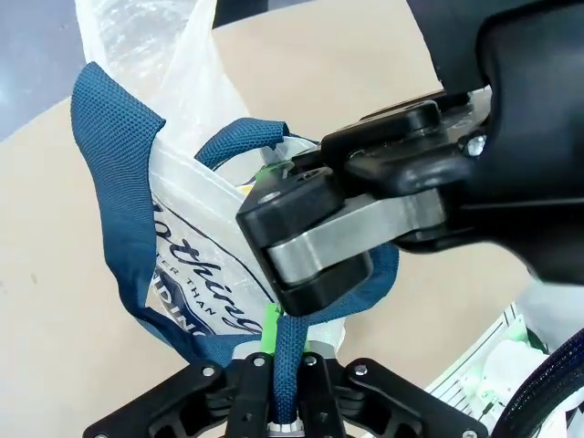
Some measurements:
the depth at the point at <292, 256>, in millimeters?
79

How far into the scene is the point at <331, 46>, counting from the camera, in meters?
0.429

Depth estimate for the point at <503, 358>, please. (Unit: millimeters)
588

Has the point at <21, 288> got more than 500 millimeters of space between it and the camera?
No.

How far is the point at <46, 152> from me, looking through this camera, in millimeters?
330

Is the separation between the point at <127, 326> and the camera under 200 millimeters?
No.

